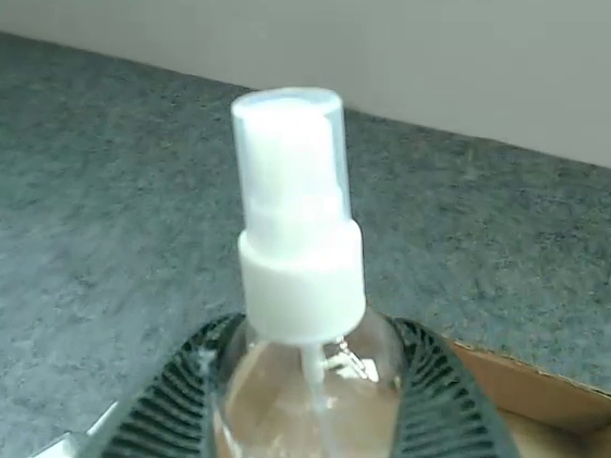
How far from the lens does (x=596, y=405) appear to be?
191mm

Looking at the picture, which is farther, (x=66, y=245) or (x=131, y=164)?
(x=131, y=164)

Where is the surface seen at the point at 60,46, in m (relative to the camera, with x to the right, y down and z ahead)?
(-0.218, -0.163, 0.453)

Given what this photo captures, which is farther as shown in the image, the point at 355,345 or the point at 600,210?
the point at 600,210

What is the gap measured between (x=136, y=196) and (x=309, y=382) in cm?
26.2

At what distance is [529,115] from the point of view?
31.2cm

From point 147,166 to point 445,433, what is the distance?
0.306 m

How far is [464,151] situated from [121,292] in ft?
0.775

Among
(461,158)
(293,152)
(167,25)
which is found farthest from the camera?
(167,25)

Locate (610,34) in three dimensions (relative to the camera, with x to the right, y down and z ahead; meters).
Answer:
(0.164, -0.105, 0.256)

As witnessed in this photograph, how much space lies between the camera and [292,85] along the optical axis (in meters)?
0.379

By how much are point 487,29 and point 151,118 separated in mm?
244

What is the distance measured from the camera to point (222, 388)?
0.102 metres

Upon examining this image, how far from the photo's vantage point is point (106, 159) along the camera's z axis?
1.167 ft

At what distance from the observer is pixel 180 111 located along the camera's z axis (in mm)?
382

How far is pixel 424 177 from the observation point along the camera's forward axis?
32.1 centimetres

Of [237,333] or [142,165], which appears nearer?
[237,333]

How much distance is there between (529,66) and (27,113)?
1.199 ft

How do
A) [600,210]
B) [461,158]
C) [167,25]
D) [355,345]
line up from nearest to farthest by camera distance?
[355,345] < [600,210] < [461,158] < [167,25]

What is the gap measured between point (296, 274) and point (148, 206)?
0.254m

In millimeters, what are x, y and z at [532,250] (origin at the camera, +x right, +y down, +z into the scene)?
(131, 13, 279)

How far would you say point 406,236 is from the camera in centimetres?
29.2

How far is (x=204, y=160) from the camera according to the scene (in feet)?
1.139
